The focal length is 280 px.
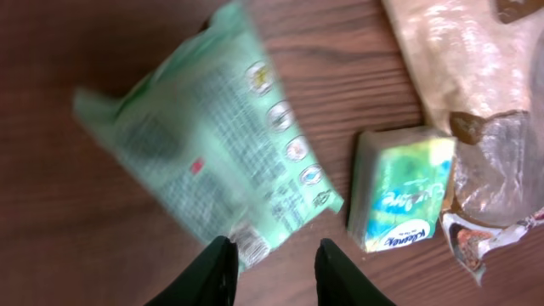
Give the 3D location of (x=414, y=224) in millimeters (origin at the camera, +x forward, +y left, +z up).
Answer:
(168, -87, -44)

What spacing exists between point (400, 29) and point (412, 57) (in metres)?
0.02

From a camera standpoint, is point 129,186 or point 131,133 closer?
point 131,133

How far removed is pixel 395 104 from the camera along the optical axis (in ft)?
0.55

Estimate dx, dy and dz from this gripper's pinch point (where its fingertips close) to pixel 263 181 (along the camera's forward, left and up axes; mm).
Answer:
(42, 4, 20)

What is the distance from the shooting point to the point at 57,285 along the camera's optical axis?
15.3cm

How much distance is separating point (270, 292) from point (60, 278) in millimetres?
129

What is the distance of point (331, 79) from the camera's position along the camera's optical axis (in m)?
0.15

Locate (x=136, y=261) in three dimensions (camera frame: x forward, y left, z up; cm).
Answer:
(16.0, 8.0, -6.3)

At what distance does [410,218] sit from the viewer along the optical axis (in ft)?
0.54

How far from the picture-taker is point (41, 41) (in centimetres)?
11.2

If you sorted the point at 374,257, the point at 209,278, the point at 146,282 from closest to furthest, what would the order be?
the point at 209,278, the point at 146,282, the point at 374,257

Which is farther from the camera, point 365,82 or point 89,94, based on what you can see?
point 365,82

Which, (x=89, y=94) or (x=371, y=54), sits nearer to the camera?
(x=89, y=94)

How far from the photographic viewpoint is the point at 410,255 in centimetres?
22.3

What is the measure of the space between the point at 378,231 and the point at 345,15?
0.399ft

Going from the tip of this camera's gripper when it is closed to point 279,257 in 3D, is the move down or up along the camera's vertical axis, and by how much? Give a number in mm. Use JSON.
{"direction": "down", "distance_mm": 37}

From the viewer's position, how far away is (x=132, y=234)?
153 mm

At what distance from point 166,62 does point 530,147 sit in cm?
19.8

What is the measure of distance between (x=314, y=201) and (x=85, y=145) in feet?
0.39

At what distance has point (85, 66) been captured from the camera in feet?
0.39

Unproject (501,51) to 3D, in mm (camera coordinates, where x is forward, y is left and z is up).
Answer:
(135, -113, 50)

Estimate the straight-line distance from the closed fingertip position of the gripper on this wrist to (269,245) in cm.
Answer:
6.3

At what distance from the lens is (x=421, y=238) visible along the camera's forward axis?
0.581 ft

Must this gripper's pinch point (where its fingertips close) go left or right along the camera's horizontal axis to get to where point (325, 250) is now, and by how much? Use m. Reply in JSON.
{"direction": "right", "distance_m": 0.017}

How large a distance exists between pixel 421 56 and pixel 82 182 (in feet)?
0.60

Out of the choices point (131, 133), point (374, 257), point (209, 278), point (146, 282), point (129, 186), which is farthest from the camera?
point (374, 257)
